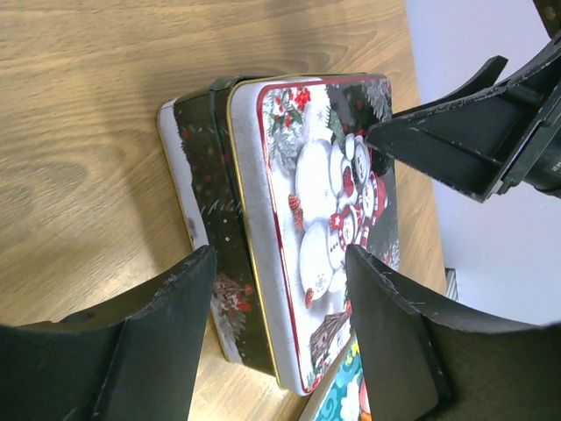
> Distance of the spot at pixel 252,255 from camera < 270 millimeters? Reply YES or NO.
YES
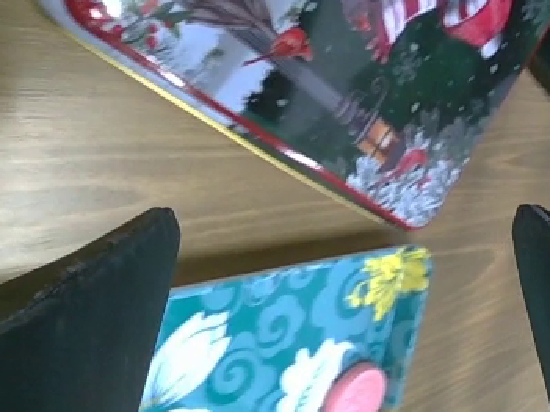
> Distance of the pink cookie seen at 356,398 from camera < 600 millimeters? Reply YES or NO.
YES
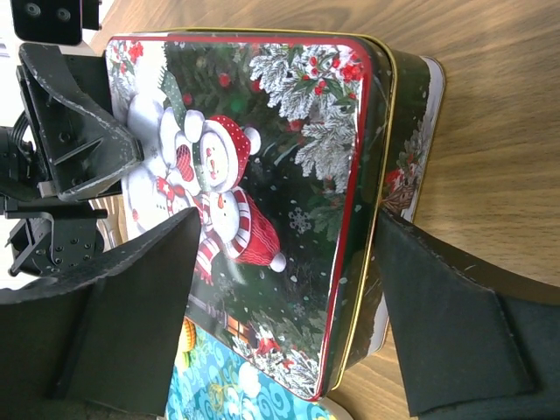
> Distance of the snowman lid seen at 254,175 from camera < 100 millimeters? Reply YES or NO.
NO
